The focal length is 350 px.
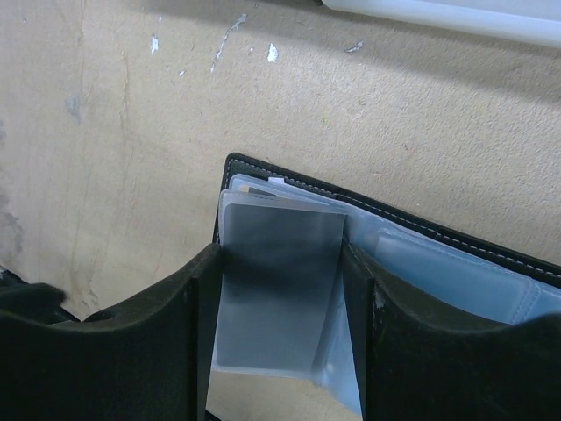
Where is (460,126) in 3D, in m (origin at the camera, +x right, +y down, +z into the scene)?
(0.062, -0.031, 0.121)

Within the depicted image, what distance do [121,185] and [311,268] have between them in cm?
14.1

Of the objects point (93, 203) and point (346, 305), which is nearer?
point (346, 305)

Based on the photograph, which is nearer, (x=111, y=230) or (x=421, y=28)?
(x=421, y=28)

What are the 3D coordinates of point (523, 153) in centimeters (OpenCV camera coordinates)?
(7.9, -2.1, 11.4)

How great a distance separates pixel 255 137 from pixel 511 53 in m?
0.102

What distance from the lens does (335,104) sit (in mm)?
140

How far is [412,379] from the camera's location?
6.8 centimetres

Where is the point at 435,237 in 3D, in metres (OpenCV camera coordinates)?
(0.057, 0.008, 0.130)

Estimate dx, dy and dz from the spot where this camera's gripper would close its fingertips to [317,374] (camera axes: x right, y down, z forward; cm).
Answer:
(1.7, 6.4, 2.2)

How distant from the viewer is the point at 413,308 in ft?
0.261

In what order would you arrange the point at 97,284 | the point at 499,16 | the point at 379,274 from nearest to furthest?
the point at 499,16 → the point at 379,274 → the point at 97,284

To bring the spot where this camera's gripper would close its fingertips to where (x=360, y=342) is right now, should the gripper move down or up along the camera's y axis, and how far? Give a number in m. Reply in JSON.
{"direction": "down", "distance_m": 0.026}

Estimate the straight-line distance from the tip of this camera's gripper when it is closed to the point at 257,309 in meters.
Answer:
0.030

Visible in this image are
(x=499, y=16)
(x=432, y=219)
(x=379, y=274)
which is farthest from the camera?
(x=432, y=219)

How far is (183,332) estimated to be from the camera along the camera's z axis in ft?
0.289

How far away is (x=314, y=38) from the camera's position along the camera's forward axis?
137mm

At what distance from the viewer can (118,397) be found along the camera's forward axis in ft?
0.199

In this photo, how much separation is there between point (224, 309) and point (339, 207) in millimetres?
67

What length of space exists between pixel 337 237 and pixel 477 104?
71 mm

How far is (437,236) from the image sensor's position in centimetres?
13.0

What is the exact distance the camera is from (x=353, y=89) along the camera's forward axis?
135 millimetres

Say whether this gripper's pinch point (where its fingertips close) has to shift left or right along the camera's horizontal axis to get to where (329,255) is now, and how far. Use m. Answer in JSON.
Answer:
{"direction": "right", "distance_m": 0.020}

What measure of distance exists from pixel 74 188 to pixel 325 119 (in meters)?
0.197

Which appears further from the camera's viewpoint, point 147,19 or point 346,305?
point 147,19

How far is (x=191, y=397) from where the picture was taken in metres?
0.095
